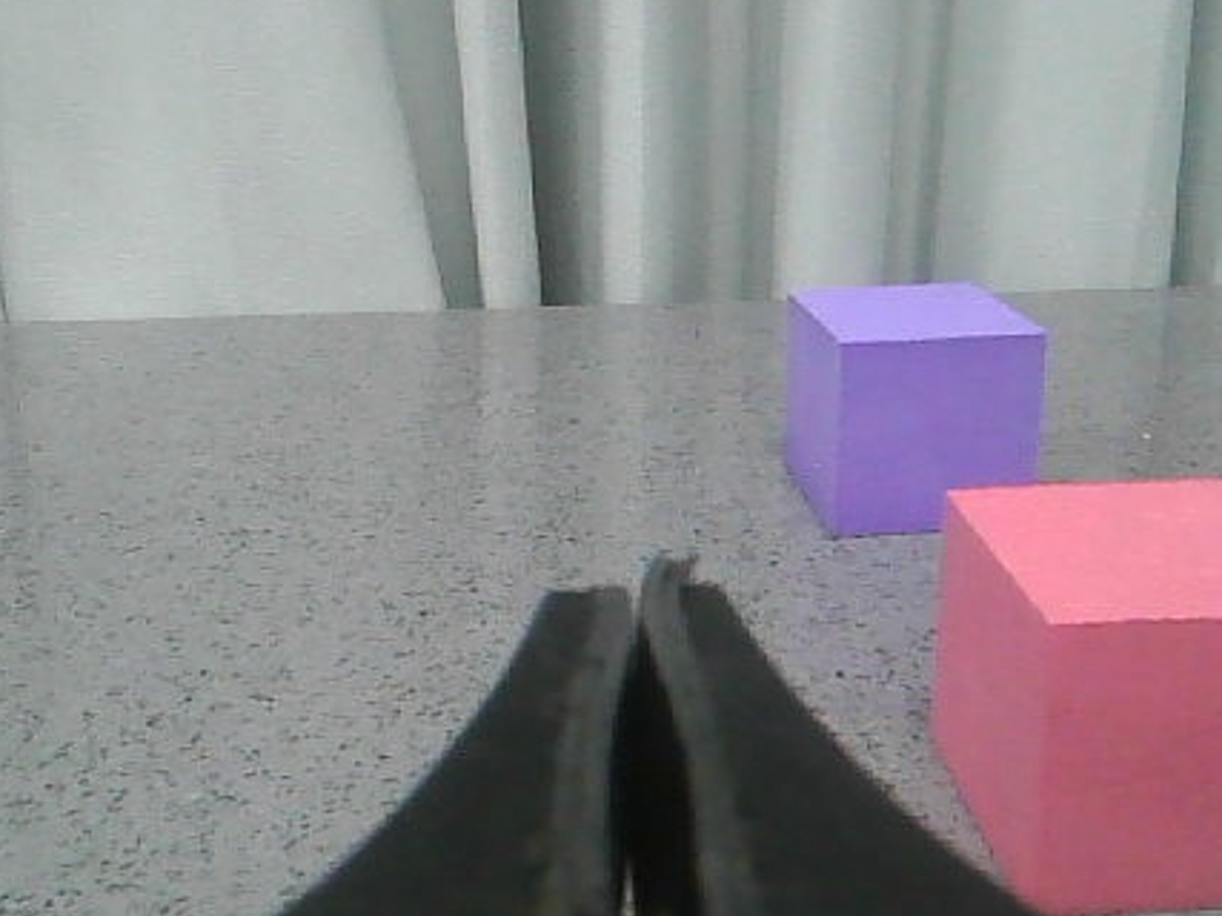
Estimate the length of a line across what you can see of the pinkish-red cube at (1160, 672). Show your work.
Actual size ≈ 8.2 cm
Edge pixels: (1160, 482), (1160, 908)
Size in the image = 908 - 482 = 426 px
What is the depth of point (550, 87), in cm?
65.1
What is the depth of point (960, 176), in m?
0.680
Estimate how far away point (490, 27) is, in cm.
61.5
